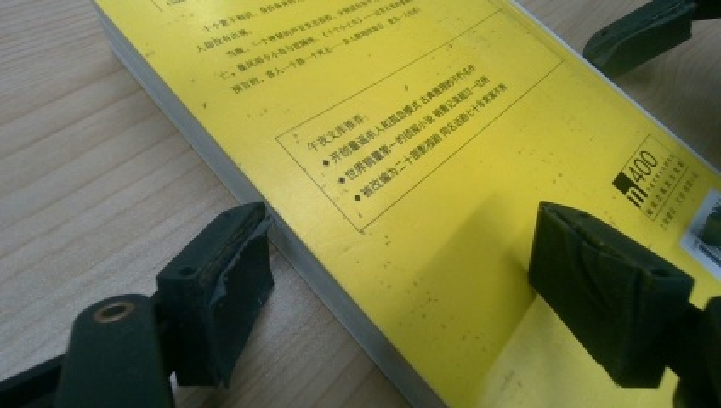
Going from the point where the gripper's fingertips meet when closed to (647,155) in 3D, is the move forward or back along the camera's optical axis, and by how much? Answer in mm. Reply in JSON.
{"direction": "forward", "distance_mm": 24}

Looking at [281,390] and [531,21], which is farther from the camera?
[531,21]

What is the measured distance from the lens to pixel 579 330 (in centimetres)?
7.5

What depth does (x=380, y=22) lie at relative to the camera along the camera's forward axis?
122mm

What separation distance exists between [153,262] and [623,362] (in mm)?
109

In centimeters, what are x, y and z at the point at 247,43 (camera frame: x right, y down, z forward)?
(-3.1, -4.4, 10.0)

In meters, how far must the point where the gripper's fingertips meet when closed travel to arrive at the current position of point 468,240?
0.03

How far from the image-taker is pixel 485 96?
119 millimetres

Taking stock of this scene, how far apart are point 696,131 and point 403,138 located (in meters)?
0.17

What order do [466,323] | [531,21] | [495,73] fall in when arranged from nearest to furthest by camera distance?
[466,323] → [495,73] → [531,21]

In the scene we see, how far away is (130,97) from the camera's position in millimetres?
118

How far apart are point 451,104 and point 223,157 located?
6.7cm

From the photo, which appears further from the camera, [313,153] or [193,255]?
[313,153]

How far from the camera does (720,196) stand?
136 millimetres

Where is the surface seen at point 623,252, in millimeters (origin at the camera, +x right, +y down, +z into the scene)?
(47, 9, 65)

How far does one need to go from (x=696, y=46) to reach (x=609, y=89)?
0.12 meters

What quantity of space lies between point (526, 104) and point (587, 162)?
0.096 feet

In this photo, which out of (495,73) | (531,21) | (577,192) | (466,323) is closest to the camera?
(466,323)

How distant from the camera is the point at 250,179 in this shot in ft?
0.28

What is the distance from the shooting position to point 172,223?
0.346 ft

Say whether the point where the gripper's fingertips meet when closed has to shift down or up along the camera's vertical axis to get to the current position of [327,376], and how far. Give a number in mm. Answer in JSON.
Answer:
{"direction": "down", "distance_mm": 40}

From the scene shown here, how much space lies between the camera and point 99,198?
0.10 metres

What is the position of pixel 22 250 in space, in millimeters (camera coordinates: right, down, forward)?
(-87, 12, 94)

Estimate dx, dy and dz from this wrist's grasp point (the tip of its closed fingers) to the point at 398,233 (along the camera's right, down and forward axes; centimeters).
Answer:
(-0.1, 0.1, -2.5)

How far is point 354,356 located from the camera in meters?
0.10

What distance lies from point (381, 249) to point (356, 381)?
0.135ft

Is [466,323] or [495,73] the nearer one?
[466,323]
